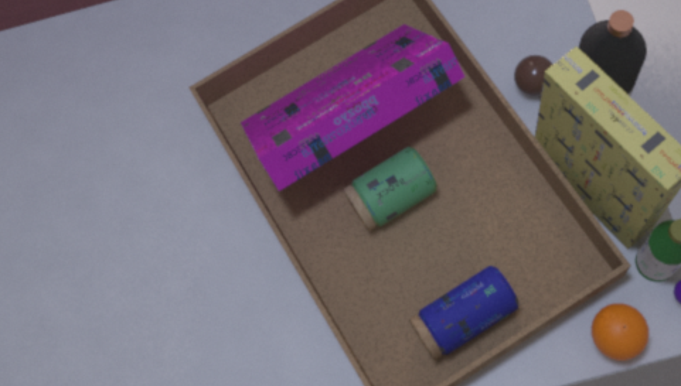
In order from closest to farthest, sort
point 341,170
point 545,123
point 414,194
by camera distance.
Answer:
point 545,123 < point 414,194 < point 341,170

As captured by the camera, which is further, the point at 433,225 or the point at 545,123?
the point at 433,225

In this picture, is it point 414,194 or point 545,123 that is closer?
point 545,123

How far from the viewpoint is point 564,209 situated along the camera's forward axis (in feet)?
4.340

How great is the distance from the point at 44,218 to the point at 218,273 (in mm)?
310

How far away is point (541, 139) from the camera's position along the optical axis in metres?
1.276

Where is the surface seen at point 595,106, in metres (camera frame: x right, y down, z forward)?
(0.310, -0.105, 1.056)

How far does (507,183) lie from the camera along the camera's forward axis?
4.424 feet

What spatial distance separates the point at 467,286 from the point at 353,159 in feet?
0.945

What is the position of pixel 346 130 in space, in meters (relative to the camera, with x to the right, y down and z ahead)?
(0.008, -0.087, 1.226)

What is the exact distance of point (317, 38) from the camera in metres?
1.465

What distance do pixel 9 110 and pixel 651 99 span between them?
4.549ft

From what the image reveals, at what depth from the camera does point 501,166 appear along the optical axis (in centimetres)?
135.8

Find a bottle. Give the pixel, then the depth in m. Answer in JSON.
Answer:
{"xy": [666, 249], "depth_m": 1.141}

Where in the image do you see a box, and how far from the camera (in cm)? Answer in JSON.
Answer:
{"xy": [350, 102], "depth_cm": 121.5}

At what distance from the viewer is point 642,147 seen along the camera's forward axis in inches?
40.65

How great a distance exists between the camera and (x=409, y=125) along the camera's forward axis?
4.595 feet

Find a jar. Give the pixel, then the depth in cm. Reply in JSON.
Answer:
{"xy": [465, 311], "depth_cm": 122.8}

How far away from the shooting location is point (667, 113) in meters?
2.006

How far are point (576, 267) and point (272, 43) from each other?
1.922ft
